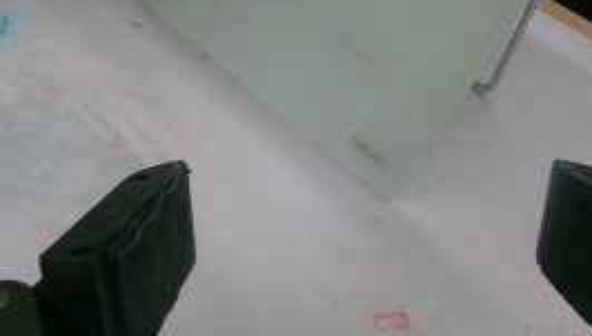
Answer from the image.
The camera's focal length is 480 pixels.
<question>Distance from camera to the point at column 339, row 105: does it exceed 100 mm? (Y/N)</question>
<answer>Y</answer>
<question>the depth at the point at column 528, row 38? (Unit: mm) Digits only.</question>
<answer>362</answer>
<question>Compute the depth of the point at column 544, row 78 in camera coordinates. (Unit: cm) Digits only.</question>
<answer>32.6</answer>
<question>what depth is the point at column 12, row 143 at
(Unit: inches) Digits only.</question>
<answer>7.9</answer>
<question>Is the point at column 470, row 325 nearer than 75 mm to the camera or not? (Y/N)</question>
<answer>N</answer>
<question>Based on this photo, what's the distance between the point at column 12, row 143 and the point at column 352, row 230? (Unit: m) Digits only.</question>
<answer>0.141</answer>
